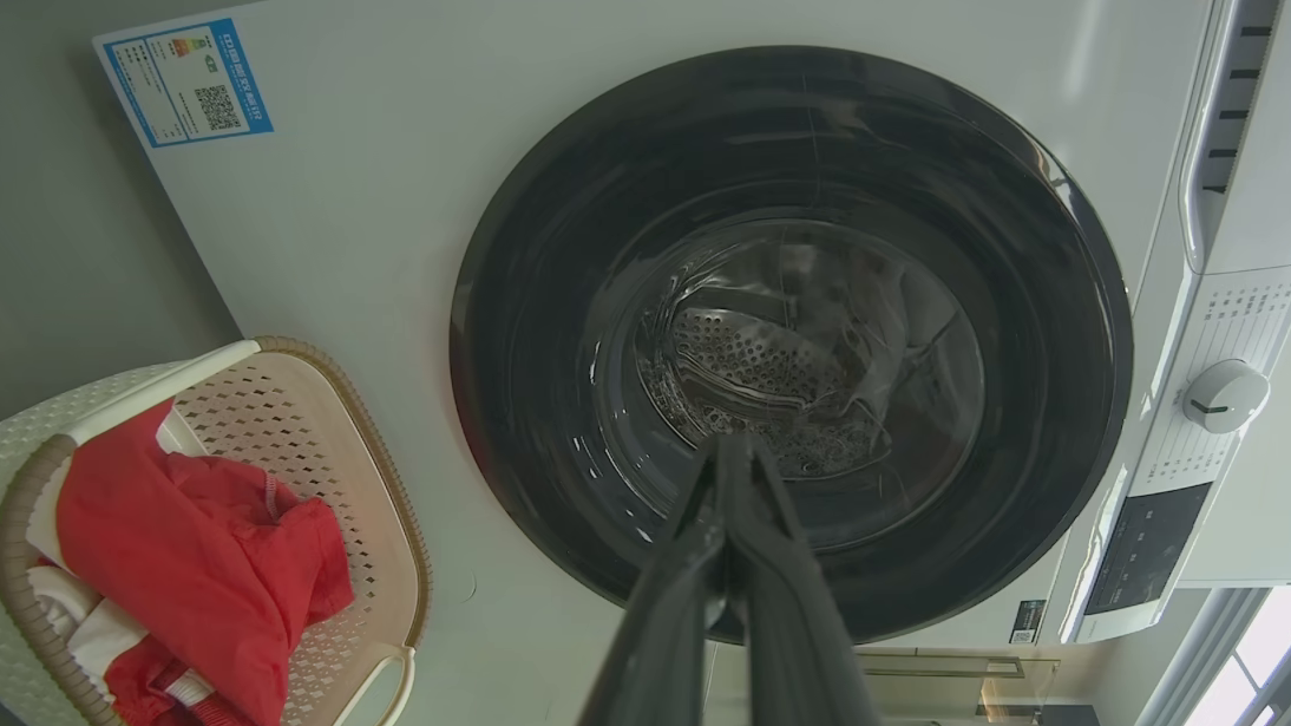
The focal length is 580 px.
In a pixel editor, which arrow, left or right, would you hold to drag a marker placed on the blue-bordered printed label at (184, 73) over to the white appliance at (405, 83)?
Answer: Right
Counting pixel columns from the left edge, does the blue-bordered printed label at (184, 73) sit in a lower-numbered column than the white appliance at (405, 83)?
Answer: Yes
